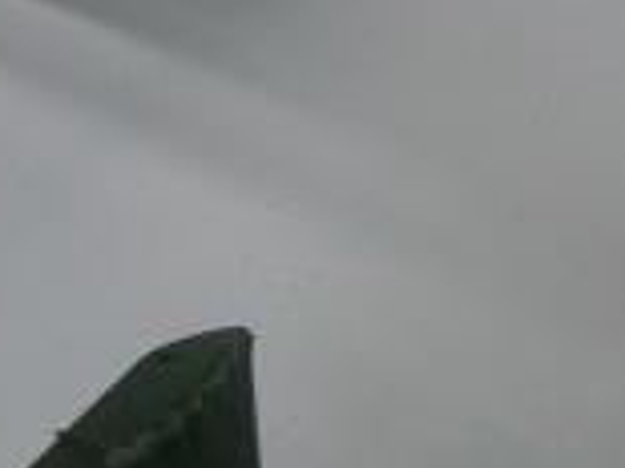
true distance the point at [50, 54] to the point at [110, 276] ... 0.07 m.
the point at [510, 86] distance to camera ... 0.18 m.
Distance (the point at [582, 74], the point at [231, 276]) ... 0.08 m.
